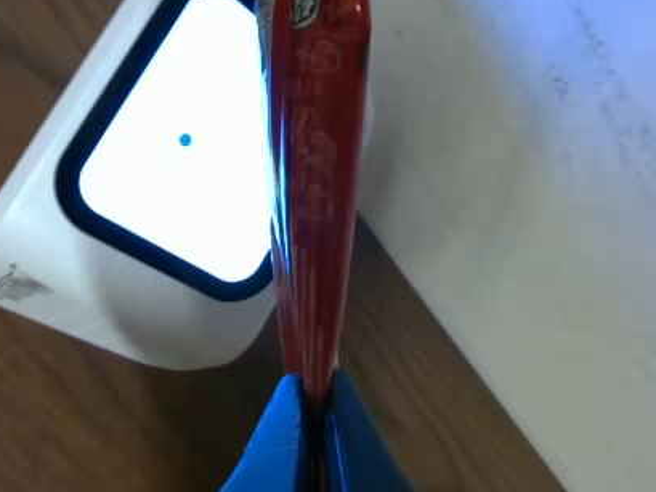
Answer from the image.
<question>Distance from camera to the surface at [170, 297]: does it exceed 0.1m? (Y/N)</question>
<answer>Y.</answer>
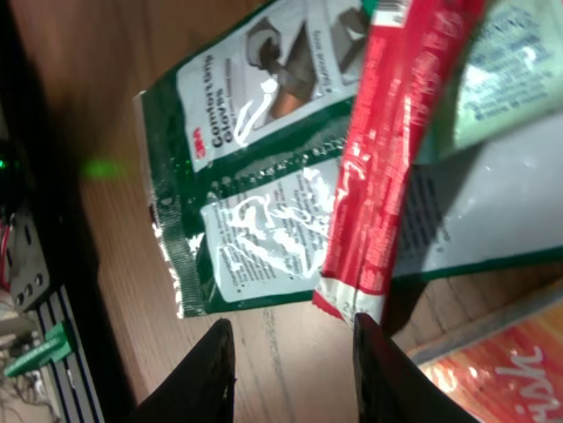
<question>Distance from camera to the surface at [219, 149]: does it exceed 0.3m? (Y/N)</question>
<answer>N.</answer>
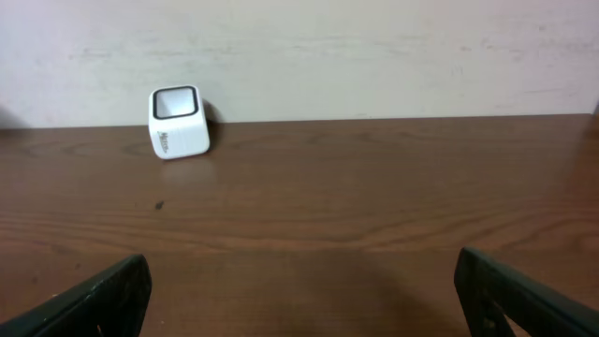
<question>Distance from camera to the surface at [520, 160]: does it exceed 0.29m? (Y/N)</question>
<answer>Y.</answer>
